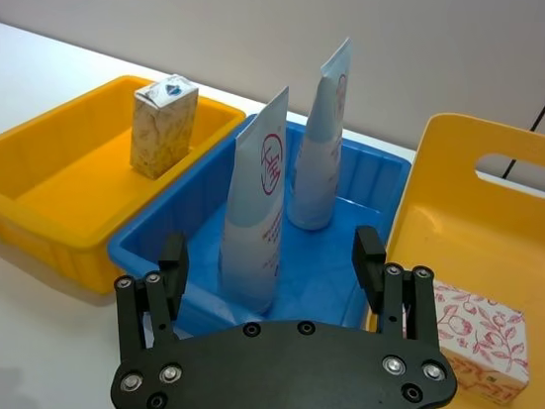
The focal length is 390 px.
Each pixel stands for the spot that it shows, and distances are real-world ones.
Between the spot at x=541, y=120 and the spot at x=413, y=196, how far is it?
=> 19.5 centimetres or so.
Between the spot at x=494, y=405 and the spot at x=303, y=388, how far is it?
=> I get 26.4 centimetres.
Can you tell if the spot at x=303, y=388 is closer to the camera than the spot at x=413, y=196?
=> yes
Please determine how far apart the spot at x=323, y=389 and the spot at x=397, y=313 are.
=> Around 5.0 centimetres, point to point.
is the spot at x=225, y=143 behind the spot at x=323, y=389 depth-wise
=> yes
Need depth of the spot at x=541, y=120 from the camera.
=> About 46.9 centimetres from the camera.
Range to the spot at x=494, y=405?
=> Roughly 29.1 centimetres.
